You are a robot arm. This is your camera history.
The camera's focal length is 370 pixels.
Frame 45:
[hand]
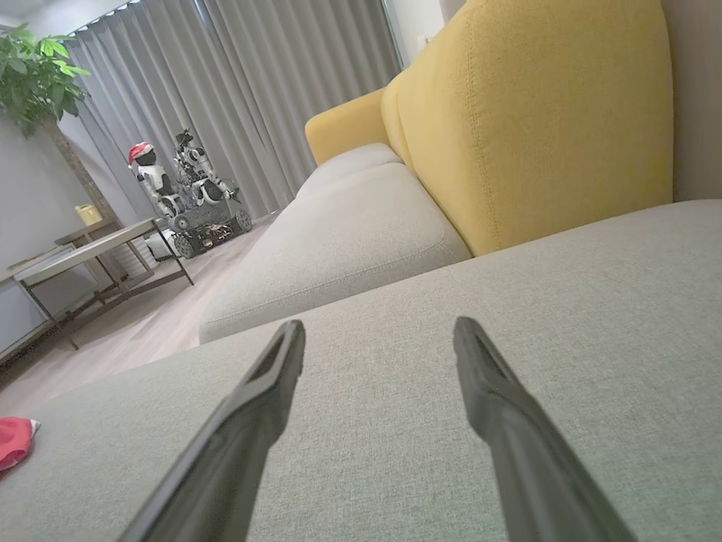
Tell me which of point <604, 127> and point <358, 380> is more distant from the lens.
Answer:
point <604, 127>
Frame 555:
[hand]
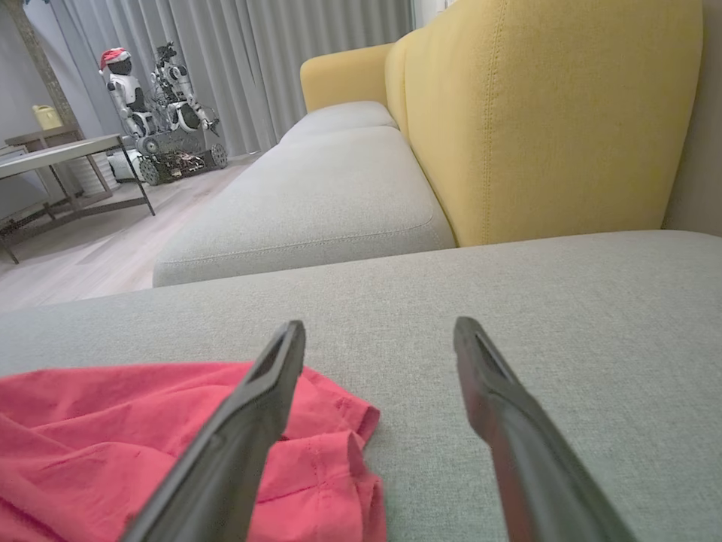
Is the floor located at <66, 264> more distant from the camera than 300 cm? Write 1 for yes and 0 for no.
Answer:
0
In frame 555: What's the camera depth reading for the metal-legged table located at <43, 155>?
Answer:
188.6 cm
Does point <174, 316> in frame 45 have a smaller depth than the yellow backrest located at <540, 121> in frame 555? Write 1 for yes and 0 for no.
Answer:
0
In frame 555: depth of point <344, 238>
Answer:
64.4 cm
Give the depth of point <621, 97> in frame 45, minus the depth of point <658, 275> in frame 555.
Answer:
17.5 cm
